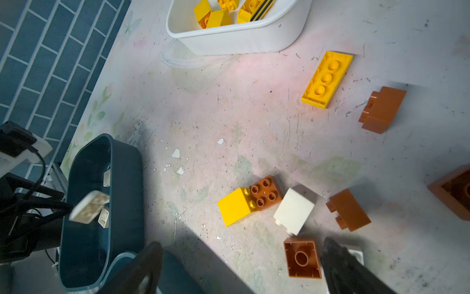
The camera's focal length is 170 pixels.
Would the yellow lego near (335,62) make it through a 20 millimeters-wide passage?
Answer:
Nope
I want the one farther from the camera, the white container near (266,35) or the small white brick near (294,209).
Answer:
The white container
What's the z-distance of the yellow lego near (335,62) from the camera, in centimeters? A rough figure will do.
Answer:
20 centimeters
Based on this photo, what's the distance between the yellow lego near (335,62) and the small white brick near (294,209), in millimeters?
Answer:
174 millimeters
